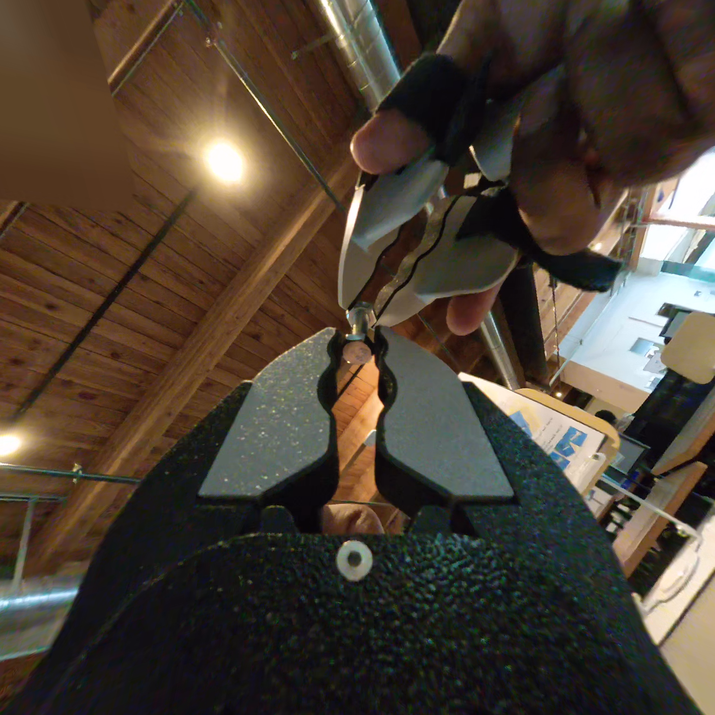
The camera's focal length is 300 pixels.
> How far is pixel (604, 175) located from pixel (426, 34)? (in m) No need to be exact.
Straight line: 2.6 m.
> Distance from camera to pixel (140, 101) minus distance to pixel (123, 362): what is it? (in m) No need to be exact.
Around -0.5 m, I think.
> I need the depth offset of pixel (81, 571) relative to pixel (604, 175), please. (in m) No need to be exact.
It's 2.6 m farther away.
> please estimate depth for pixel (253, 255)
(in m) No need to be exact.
Close to 2.4 m.
